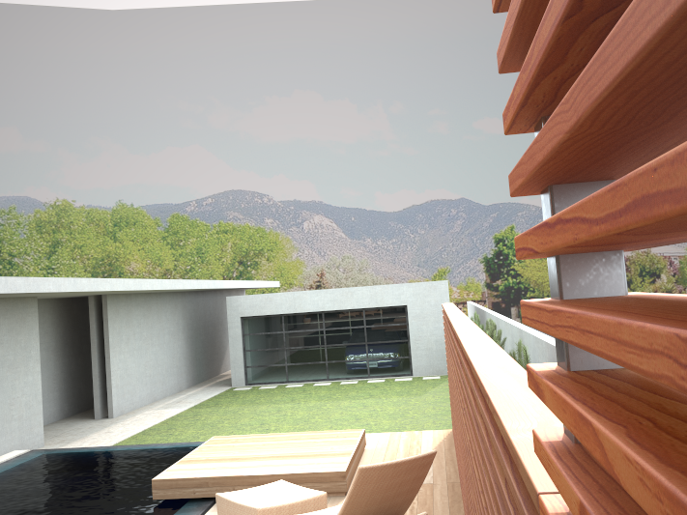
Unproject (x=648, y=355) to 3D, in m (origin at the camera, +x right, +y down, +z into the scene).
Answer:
(0.17, 0.05, 0.49)

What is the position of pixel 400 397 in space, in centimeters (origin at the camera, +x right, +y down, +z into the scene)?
(137, 338, 2092)

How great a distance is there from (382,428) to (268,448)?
652cm

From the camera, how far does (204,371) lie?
28.8 meters

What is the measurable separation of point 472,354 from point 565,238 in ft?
8.93

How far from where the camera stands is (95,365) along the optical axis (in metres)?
20.6

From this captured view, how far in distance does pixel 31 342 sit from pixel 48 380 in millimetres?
4222

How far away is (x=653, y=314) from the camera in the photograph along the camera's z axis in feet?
1.89

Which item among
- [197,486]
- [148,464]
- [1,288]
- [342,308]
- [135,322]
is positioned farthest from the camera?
[342,308]

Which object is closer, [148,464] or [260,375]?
[148,464]

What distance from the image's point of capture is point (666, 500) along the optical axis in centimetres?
48

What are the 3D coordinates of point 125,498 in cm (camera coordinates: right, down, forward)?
(-233, 257, 912)

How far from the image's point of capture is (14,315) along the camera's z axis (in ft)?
52.2

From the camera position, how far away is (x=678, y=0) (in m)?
0.37

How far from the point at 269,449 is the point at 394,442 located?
2.03m

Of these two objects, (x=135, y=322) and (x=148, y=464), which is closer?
(x=148, y=464)

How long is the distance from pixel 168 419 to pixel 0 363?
5.24 meters

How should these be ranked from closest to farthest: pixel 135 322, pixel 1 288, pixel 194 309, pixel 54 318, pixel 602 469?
1. pixel 602 469
2. pixel 1 288
3. pixel 54 318
4. pixel 135 322
5. pixel 194 309

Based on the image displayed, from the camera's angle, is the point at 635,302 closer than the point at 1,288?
Yes

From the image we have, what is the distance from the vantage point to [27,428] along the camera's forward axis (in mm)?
16125

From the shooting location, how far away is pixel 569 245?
0.73 metres

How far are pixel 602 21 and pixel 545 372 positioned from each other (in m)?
0.50

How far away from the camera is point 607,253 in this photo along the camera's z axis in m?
1.05
